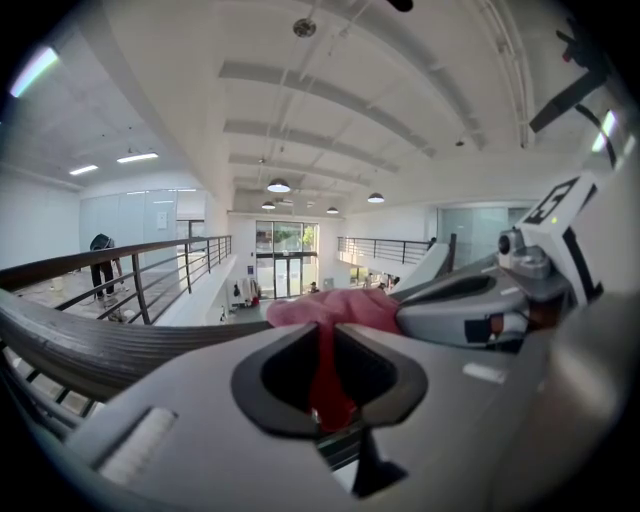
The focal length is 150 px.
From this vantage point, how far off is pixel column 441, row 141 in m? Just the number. 2.85
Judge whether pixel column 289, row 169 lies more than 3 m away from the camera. yes
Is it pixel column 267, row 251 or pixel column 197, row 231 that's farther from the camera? pixel column 267, row 251
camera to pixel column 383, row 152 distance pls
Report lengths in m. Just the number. 3.92
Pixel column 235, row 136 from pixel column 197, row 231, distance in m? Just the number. 4.16
